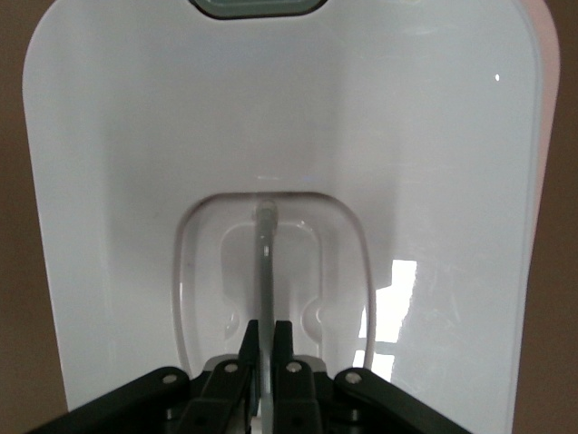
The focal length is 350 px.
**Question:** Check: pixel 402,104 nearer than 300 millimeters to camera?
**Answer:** Yes.

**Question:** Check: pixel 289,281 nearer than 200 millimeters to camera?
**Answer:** Yes.

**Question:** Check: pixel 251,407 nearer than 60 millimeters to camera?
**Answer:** No.

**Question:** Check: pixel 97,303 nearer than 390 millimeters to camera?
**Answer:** Yes.

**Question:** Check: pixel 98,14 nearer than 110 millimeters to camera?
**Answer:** No.

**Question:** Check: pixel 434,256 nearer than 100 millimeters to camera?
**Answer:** No.

